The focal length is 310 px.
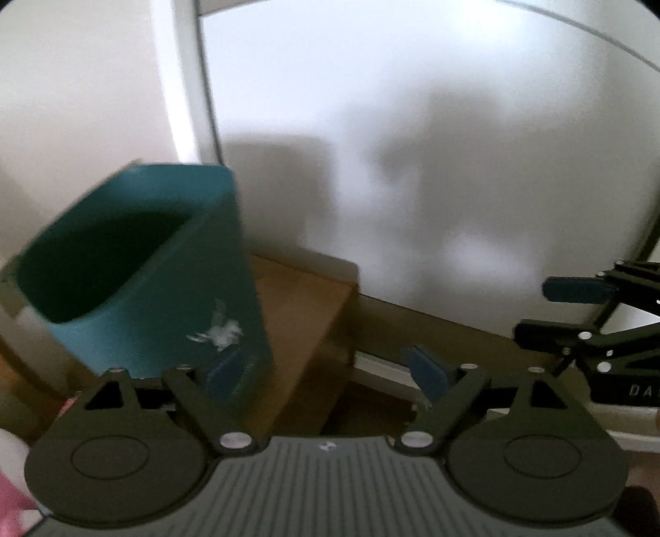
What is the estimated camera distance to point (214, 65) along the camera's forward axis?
0.473 metres

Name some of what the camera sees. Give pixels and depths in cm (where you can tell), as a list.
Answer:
- teal plastic bin (156,268)
- white door (412,165): 49.1 cm

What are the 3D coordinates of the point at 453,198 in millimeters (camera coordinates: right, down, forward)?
(208, -138, 496)

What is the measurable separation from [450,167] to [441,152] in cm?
3.0

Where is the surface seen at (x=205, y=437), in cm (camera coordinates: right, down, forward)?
(-3.0, 3.7, 6.0)

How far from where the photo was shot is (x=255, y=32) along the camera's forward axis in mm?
412

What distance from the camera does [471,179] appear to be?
461 millimetres

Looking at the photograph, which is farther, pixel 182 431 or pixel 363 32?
pixel 363 32

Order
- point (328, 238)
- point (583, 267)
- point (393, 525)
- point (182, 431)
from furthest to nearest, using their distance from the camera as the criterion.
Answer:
1. point (328, 238)
2. point (583, 267)
3. point (182, 431)
4. point (393, 525)

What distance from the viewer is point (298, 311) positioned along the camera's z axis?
0.552 meters

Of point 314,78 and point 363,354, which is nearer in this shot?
point 314,78

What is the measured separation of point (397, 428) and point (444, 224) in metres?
0.602

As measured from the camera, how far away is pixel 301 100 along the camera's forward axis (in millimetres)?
483

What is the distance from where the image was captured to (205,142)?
1.817 ft

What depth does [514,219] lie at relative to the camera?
0.468 meters

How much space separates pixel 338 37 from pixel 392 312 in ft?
1.972

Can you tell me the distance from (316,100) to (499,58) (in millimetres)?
317

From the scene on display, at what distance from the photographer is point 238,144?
0.591 meters
